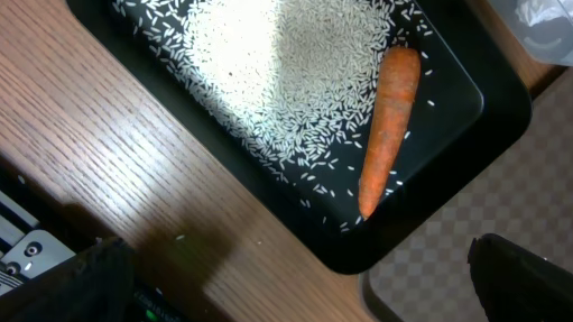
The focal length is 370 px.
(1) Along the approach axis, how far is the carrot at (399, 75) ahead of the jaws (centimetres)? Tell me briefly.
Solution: 16.8cm more.
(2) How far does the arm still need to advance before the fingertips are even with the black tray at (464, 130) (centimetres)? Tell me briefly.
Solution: Roughly 19.0cm.
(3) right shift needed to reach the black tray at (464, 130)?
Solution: yes
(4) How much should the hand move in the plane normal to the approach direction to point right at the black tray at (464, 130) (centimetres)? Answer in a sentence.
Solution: You'd move 13.3cm right and 5.9cm down.
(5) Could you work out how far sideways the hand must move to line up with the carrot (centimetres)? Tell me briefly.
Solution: Looks like 6.9cm right.
